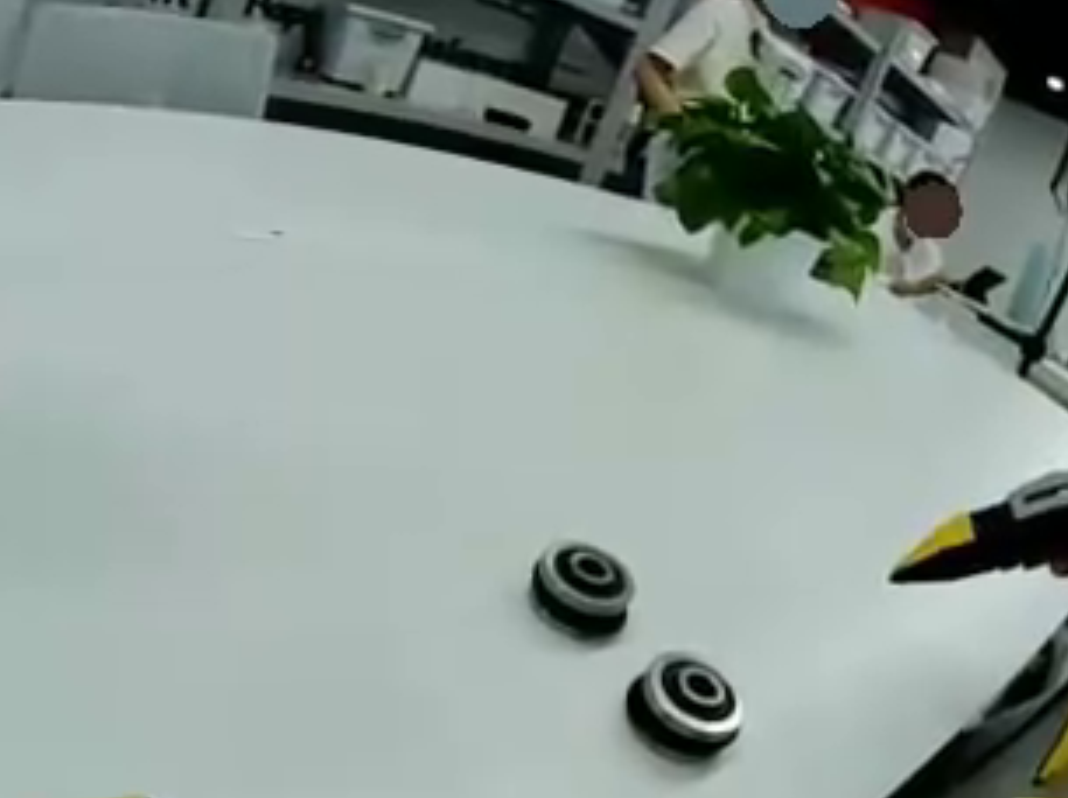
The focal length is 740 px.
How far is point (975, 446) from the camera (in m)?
0.863
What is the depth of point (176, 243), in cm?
47.8
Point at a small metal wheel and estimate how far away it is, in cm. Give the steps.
Location: (684, 708)
Opposite edges: (646, 669), (726, 748)
Size in the image = sqrt((726 - 646)^2 + (748 - 669)^2) = 112 px
True size: about 4.3 cm
Depth = focal length * true size / size in the image = 740 * 4.3 / 112 = 28.4 cm
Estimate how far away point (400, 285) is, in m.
0.567
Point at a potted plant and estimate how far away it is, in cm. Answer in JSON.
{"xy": [793, 201], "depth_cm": 88.3}
